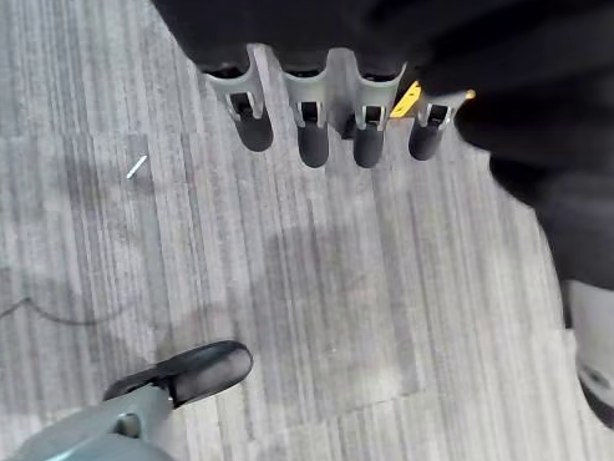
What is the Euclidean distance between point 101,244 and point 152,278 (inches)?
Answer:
About 3.3in apart.
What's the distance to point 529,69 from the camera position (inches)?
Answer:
The depth is 2.0in.
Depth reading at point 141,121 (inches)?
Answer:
Somewhere near 24.1in.
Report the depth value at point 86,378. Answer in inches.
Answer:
I'd say 21.7in.
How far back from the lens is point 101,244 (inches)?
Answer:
Approximately 22.9in.
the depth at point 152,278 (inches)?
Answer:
That's 23.2in.
